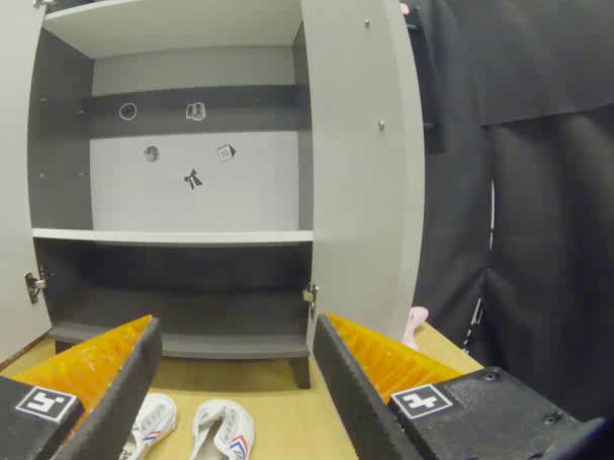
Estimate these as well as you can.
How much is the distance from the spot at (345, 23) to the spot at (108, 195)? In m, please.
0.651 metres
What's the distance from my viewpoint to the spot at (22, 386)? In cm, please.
5.7 centimetres
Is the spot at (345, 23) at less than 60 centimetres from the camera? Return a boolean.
true
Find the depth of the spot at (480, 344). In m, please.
1.095 metres
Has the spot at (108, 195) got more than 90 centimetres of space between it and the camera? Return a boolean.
false
